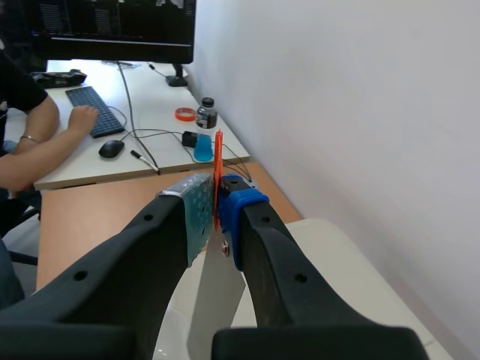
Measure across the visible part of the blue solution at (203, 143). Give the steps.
True size: about 9.2 cm
Opposite edges: (203, 134), (203, 160)
Size in the image = 160 - 134 = 26 px
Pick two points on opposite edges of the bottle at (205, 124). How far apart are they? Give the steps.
True size: about 22.7 cm
Opposite edges: (202, 161), (208, 97)
Size in the image = sqrt((208 - 202)^2 + (161 - 97)^2) = 64 px
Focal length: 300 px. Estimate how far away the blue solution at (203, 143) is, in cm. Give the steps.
Depth = focal length * true size / size in the image = 300 * 9.2 / 26 = 106.2 cm
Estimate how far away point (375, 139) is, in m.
0.631
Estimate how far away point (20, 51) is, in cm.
187.2
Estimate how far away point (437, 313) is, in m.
0.561
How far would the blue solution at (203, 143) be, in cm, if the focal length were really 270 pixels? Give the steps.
Depth = focal length * true size / size in the image = 270 * 9.2 / 26 = 95.5 cm
